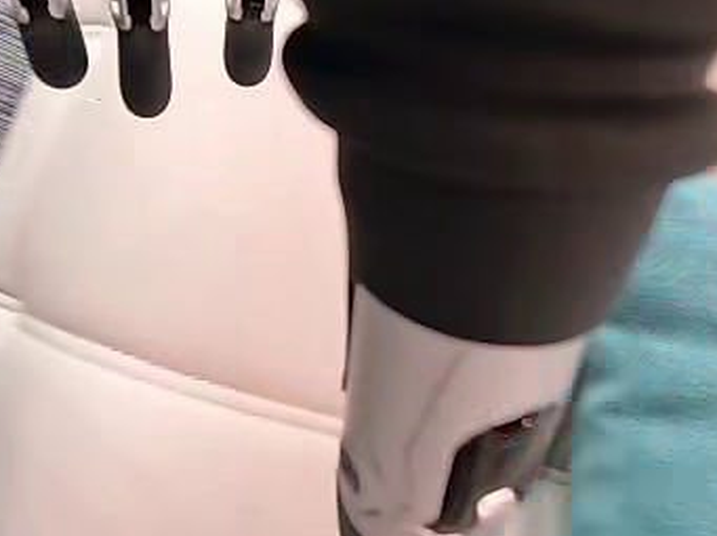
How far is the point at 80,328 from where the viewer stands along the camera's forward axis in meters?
0.269

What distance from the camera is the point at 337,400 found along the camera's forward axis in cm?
26.1

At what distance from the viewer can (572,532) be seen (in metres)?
0.343

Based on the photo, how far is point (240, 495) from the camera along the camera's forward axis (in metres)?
0.246

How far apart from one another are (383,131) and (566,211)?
20 millimetres

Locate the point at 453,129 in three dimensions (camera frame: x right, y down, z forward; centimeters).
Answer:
(0.9, -1.4, 6.5)

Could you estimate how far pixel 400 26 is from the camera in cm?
6.3

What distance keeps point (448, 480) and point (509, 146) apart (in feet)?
0.148

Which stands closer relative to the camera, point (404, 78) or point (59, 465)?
point (404, 78)

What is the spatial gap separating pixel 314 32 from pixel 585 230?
0.116 ft

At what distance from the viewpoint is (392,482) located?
0.090m

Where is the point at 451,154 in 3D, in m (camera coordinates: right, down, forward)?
(0.009, -0.012, 0.066)

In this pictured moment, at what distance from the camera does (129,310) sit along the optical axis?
0.264 m

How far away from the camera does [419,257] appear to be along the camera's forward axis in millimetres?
70

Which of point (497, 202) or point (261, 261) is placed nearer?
point (497, 202)

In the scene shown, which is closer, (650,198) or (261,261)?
(650,198)

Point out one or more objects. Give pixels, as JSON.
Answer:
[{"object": "blue cushion", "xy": [709, 476]}]

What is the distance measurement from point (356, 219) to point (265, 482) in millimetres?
198
